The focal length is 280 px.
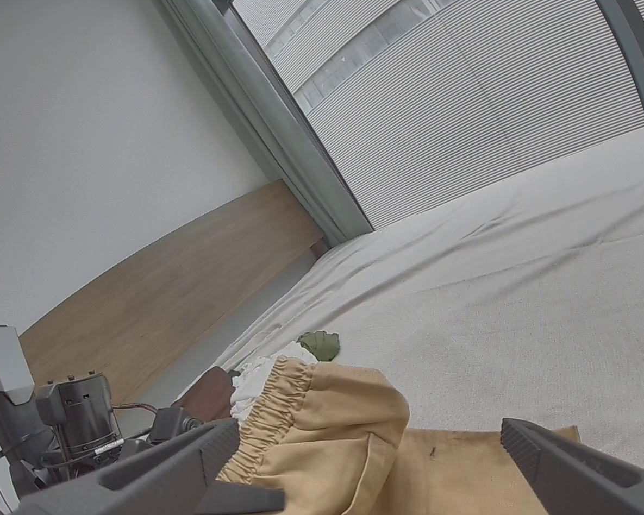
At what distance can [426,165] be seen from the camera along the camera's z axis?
1.15 meters

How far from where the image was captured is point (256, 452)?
14.7 cm

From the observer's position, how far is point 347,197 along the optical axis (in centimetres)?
137.8

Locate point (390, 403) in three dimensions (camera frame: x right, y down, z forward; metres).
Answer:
(0.044, 0.098, 0.171)

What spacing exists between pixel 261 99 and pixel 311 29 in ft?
1.35

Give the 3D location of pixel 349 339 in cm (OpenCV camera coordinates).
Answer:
(5.2, 15.8, 53.2)

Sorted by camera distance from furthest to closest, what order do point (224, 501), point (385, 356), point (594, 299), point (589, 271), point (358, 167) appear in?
point (358, 167) > point (385, 356) > point (589, 271) > point (594, 299) > point (224, 501)

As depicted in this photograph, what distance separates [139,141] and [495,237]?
1402 millimetres

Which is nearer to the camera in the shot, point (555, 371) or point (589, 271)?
point (555, 371)

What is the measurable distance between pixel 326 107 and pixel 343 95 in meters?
0.11

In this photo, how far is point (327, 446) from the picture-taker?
5.75 inches

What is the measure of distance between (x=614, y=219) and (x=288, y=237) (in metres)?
1.27

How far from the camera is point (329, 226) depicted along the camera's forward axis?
1489 mm

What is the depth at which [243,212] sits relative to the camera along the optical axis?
1307mm

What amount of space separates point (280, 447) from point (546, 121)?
123.5 centimetres

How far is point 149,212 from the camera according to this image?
1085mm

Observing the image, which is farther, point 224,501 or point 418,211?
point 418,211

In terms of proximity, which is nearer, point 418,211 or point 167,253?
point 167,253

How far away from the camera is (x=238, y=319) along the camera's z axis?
45.06 inches

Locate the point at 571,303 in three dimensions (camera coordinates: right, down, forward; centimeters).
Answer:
(29.2, 5.0, 24.9)

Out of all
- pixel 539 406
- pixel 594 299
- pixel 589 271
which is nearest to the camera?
pixel 539 406

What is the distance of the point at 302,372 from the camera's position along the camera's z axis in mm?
174

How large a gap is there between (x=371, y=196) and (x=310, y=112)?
532mm
